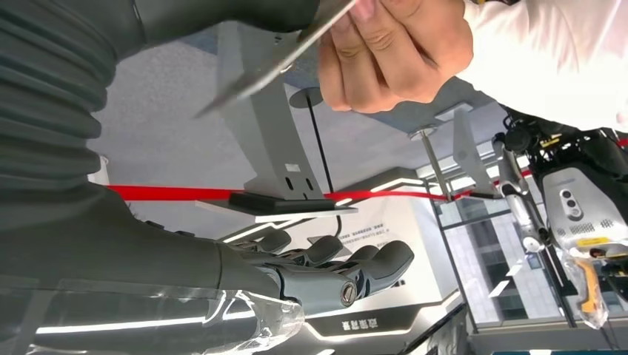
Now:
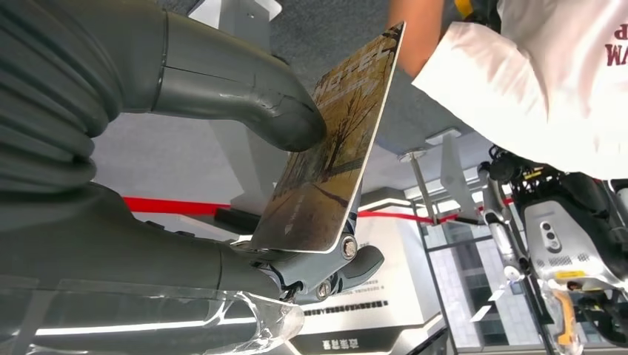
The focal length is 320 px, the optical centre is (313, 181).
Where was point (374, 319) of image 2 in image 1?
[392, 299]
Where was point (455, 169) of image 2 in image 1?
[467, 144]
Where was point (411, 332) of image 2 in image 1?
[429, 309]
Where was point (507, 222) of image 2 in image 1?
[525, 193]
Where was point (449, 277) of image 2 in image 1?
[466, 254]
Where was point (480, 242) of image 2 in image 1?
[495, 218]
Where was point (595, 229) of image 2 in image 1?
[618, 194]
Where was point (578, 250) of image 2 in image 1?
[601, 216]
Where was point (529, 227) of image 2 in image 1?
[548, 196]
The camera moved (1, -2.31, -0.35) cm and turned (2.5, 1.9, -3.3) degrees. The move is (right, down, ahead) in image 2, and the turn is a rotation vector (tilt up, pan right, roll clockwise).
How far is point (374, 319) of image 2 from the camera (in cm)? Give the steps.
In image 1: (392, 299)
Lens distortion: small
Without the rotation = (392, 299) rotated by (-2.5, -1.9, 3.3) degrees = (375, 318)
Parallax in x = 375 - 374 = 1 px, too small to triangulate
Depth: about 498.8 cm
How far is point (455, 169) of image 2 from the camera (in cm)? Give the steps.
In image 1: (467, 144)
Lens distortion: small
Without the rotation = (467, 144) rotated by (-2.5, -1.9, 3.3) degrees = (455, 167)
Parallax in y = 167 - 169 = -2 px, too small to triangulate
Depth: about 334.8 cm
